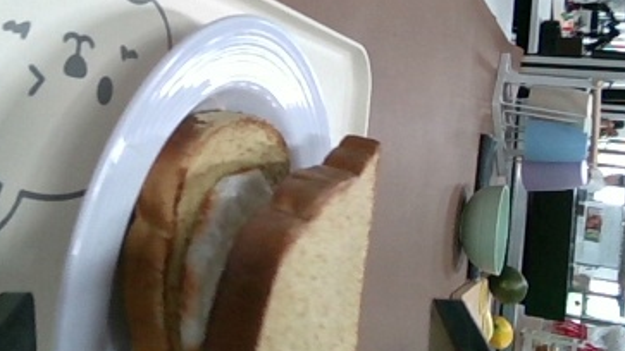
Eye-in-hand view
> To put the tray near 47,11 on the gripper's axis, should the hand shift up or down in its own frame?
It's up.
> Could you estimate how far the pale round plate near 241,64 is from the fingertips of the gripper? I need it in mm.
approx 141 mm
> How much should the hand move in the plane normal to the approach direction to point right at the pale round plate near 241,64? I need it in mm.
Move 4 mm left and 58 mm up.
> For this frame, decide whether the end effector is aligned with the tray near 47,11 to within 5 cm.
Nope
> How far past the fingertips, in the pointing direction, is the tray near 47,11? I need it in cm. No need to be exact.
The tray near 47,11 is 7 cm ahead.
